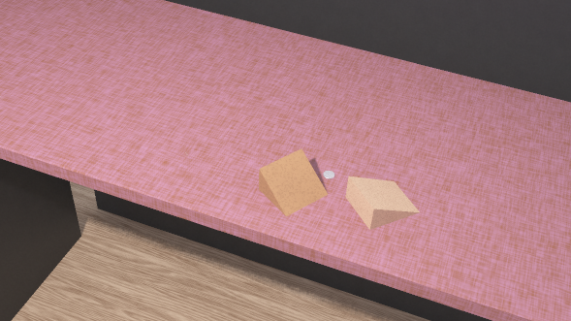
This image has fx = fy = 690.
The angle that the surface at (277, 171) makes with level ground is 32 deg.
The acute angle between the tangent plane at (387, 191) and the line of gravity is 63 deg.
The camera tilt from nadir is 48 deg.
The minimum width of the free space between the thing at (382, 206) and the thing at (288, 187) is 3 centimetres.
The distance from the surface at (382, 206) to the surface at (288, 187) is 15 centimetres.
